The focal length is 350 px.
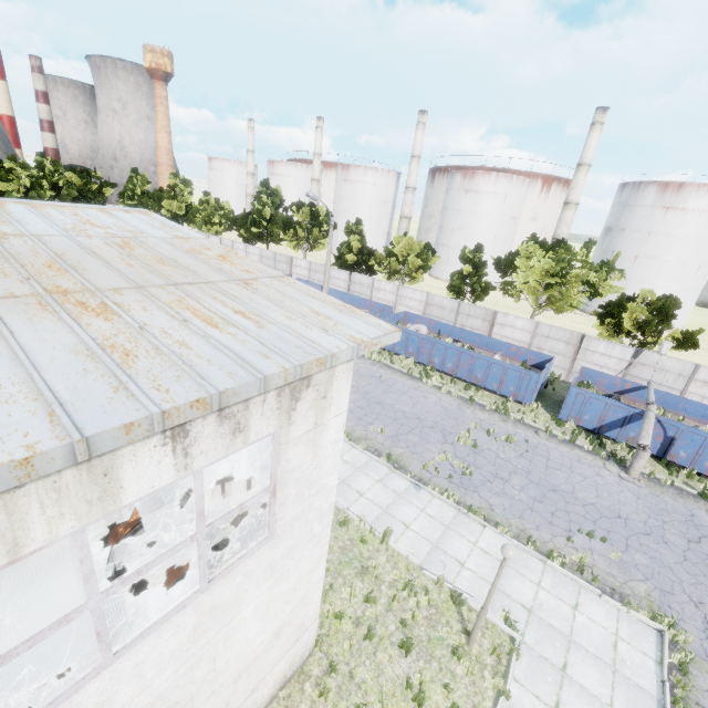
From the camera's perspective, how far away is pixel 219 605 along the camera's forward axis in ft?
16.1

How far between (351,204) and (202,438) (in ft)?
238

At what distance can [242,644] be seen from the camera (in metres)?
5.75

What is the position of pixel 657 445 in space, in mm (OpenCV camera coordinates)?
(15186, 4564, 17703)

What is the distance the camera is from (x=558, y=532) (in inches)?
501

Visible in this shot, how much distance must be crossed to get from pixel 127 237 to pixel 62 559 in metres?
8.93

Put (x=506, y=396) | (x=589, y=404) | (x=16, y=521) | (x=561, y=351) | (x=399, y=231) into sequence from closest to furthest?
(x=16, y=521)
(x=589, y=404)
(x=506, y=396)
(x=561, y=351)
(x=399, y=231)

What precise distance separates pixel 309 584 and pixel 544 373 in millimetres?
19752

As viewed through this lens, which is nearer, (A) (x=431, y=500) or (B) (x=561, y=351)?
(A) (x=431, y=500)

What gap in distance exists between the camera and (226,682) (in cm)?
573

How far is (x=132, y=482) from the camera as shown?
325 centimetres

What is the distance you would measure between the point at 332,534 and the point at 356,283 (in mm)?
27705

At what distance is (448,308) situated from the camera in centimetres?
3028

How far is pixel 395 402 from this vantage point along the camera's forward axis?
20.0 metres

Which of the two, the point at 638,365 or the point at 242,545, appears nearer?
the point at 242,545

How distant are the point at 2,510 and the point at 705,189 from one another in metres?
59.7

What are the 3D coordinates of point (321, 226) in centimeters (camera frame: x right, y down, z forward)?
(-387, -1517, 4203)

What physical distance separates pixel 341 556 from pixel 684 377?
948 inches

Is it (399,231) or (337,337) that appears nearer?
(337,337)

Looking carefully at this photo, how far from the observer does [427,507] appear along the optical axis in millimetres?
13055

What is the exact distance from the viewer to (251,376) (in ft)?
11.5

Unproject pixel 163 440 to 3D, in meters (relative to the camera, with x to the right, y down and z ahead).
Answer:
(-1.81, 0.82, 3.36)

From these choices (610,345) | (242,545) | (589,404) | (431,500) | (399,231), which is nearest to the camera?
(242,545)
